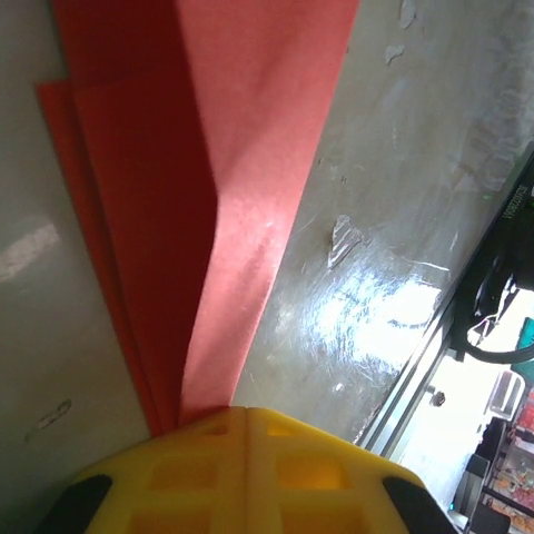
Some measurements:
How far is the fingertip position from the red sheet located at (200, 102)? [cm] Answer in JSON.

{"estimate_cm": 6.9}

